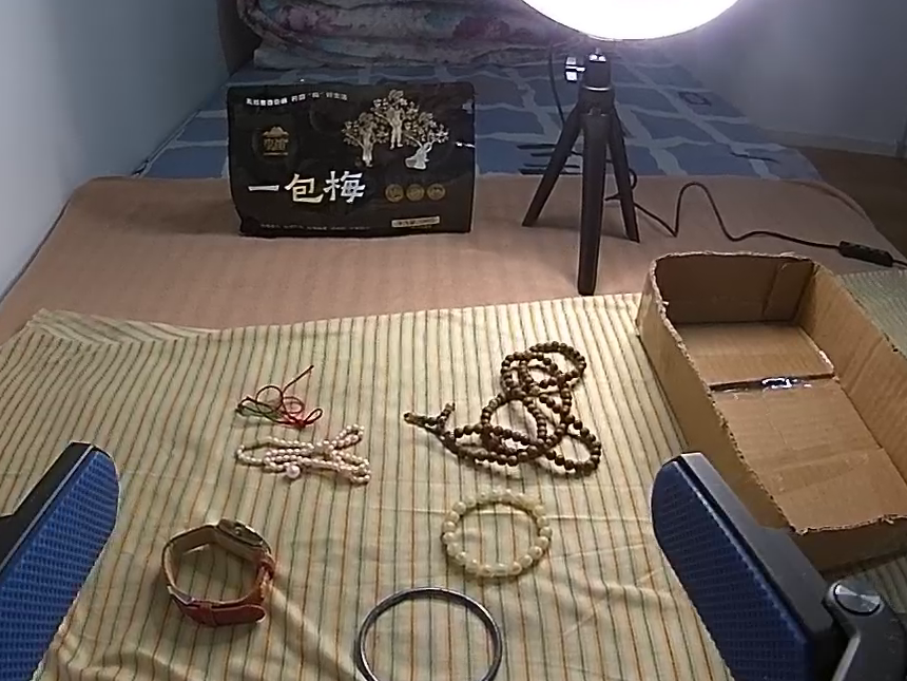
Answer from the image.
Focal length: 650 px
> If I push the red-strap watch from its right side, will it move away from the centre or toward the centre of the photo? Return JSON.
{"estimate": "away from the centre"}
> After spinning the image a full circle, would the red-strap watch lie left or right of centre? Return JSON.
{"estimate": "left"}
